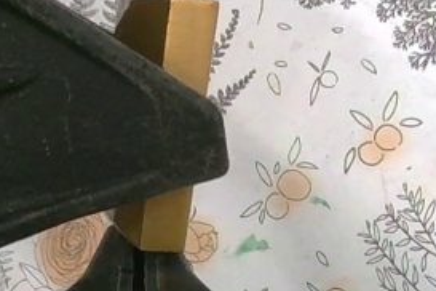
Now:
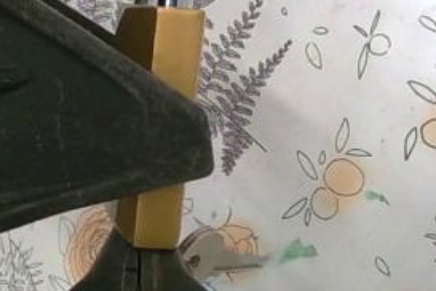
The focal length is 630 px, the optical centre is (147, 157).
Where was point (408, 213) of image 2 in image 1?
[344, 216]
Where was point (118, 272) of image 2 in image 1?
on the gripper
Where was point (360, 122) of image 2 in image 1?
[309, 140]
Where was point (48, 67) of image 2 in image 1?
moved
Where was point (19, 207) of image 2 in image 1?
moved
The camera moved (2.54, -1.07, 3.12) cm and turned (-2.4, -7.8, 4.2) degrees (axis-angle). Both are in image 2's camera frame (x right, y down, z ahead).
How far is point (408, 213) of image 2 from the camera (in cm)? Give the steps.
Same point in image 1: (344, 216)
Lens distortion: small
With the camera's turn undone = (344, 216) rotated by (2.4, 7.8, -4.2) degrees = (445, 173)
Parallax in y = 173 - 213 = -40 px
Pixels from centre = 173 - 157 = 16 px
Depth = (focal length * move down - pixels from centre * move ahead) / parallax = (630 * (-1.07) - 16 * 3.12) / (-40) = (-674.1 - 49.92) / (-40) = -724.02 / (-40) = 18.1 cm
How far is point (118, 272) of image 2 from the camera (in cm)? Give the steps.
Same point in image 1: it moves with the camera, so can't triangulate
Depth by eye ~ 11.0 cm
